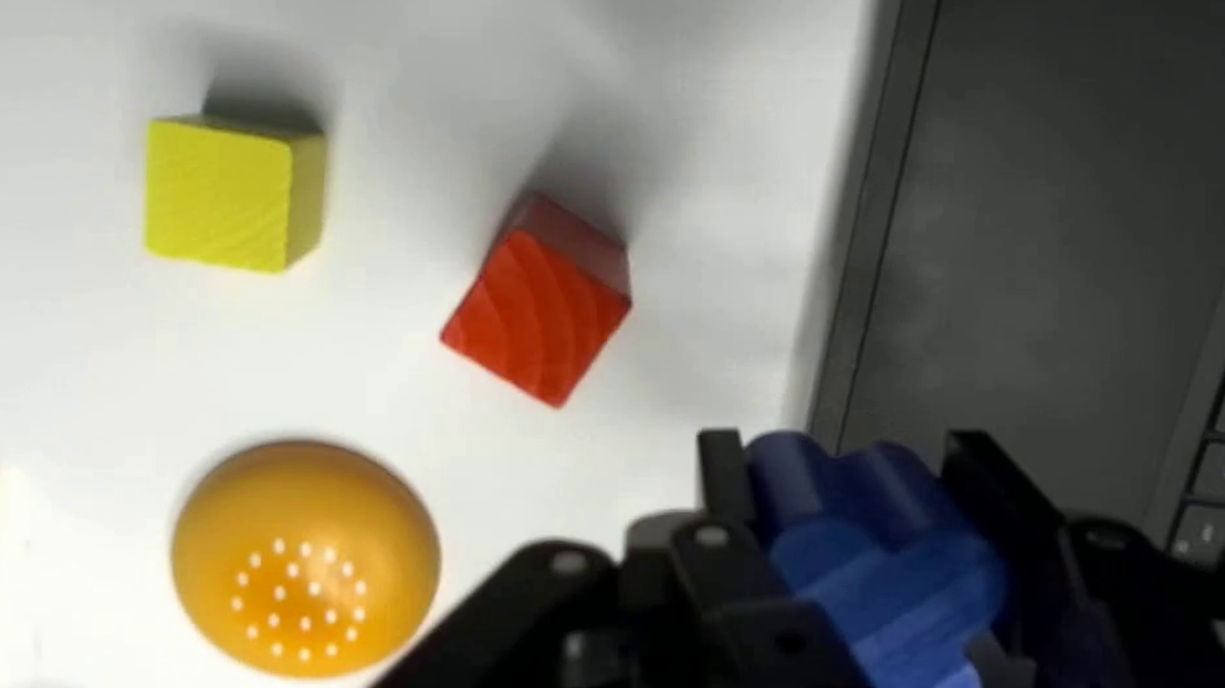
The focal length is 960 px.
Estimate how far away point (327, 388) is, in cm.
25.2
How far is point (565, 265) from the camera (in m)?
0.188
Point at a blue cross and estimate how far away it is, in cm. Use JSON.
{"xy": [889, 565], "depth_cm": 13.9}
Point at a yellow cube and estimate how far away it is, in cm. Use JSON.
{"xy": [226, 191], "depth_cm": 20.7}
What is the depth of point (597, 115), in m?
0.233
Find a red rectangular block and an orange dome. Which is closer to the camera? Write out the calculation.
Red rectangular block: at (538, 309), depth: about 19.0 cm
Orange dome: at (304, 561), depth: about 24.8 cm
Compare the depths: 19.0 < 24.8
Answer: red rectangular block
